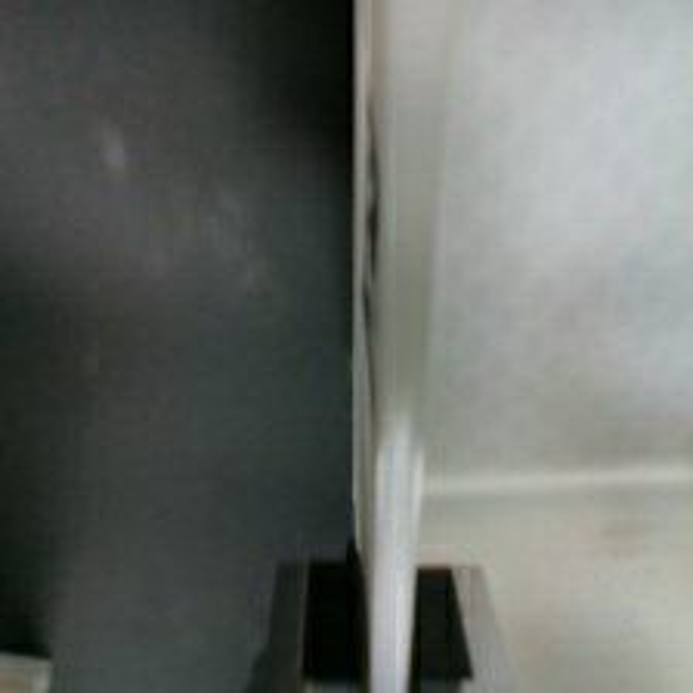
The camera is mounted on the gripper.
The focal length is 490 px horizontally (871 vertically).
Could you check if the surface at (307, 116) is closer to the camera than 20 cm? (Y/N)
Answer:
Y
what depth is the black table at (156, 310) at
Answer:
9.5 cm
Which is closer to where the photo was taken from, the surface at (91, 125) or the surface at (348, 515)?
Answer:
the surface at (91, 125)
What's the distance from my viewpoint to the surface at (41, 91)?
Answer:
7.3 cm
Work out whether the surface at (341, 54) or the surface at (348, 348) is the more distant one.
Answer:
the surface at (348, 348)
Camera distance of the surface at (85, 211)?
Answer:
8.3 cm
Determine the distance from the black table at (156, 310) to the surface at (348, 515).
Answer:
6.5 cm
